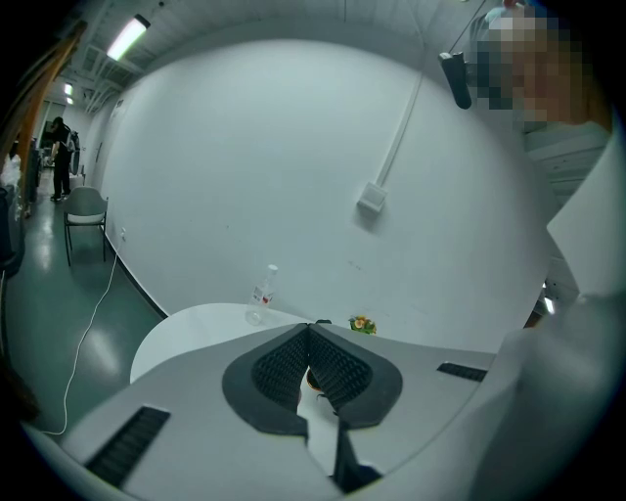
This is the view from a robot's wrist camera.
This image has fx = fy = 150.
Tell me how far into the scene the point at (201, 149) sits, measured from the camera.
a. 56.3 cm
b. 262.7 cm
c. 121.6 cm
a. 56.3 cm
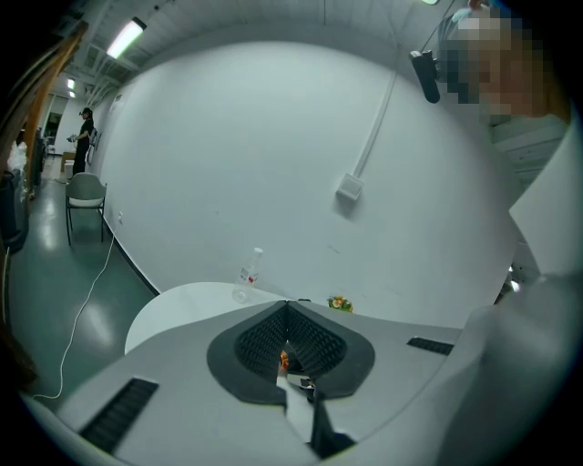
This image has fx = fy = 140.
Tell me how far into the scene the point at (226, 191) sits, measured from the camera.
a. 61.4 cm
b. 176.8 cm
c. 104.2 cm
a. 61.4 cm
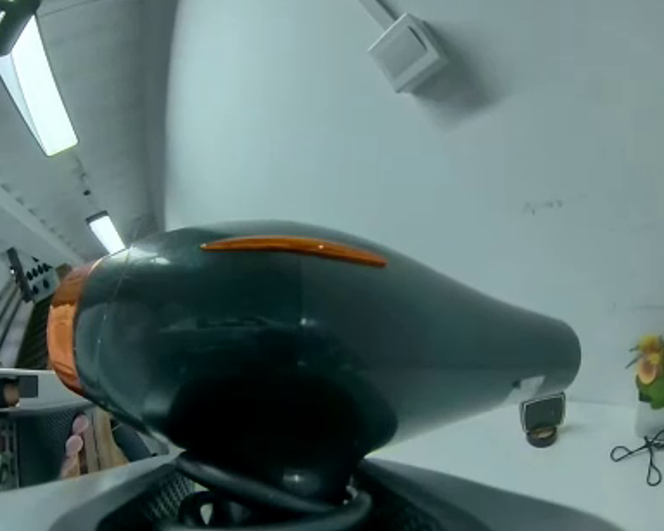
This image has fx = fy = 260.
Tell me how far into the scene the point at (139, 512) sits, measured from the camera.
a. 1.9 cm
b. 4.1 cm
b. 4.1 cm
